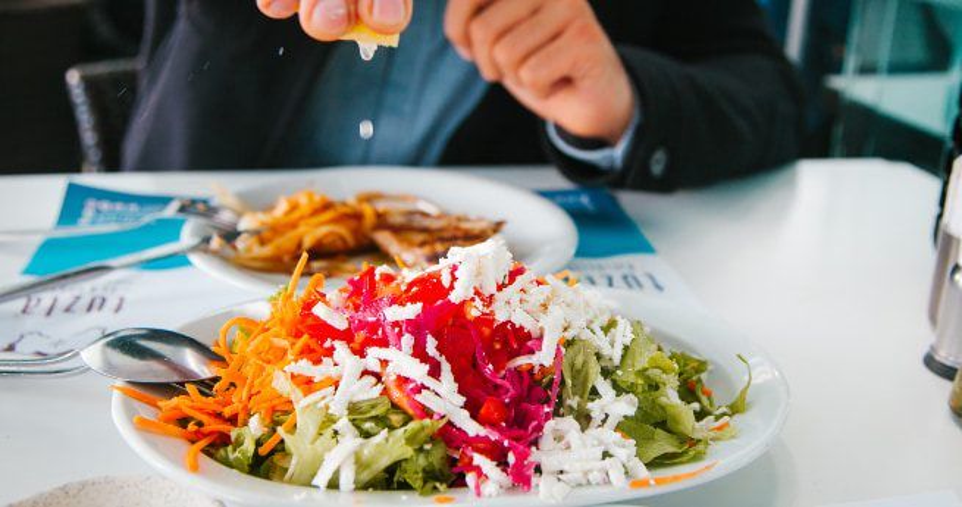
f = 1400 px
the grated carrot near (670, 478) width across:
0.3 centimetres.
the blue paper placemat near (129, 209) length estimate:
41.4 centimetres.
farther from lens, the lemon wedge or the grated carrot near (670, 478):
The lemon wedge.
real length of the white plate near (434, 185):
26.1 centimetres.
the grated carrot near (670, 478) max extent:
3.8 centimetres.
